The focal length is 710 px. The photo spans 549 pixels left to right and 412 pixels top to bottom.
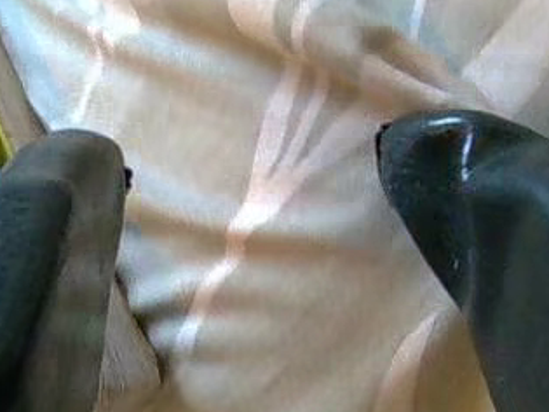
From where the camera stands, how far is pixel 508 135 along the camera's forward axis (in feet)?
0.274

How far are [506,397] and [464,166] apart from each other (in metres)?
0.028

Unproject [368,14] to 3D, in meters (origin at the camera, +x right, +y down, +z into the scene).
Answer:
(0.014, -0.029, 0.105)

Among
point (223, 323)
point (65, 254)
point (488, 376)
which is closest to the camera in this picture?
point (65, 254)

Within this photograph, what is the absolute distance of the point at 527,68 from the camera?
0.316ft

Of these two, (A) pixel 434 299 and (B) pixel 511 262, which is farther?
(A) pixel 434 299

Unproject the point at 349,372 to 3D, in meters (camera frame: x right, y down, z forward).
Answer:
(0.012, 0.028, 0.114)

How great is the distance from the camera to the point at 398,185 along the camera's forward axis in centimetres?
9.7

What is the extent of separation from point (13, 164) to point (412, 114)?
0.054 meters

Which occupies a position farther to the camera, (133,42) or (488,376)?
(133,42)

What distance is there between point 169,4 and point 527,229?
79 millimetres

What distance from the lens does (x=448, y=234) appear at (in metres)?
0.092

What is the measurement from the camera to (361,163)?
11.0cm

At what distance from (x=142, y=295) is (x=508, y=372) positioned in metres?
0.079

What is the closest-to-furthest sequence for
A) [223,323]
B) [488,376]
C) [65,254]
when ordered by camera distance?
[65,254] < [488,376] < [223,323]

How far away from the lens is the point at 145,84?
13.3 cm

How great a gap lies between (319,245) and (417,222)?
21mm

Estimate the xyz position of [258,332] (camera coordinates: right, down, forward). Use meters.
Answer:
(-0.003, 0.022, 0.120)

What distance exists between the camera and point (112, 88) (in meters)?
0.140

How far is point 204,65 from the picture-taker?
12.4 centimetres

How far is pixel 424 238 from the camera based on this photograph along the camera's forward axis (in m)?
0.097
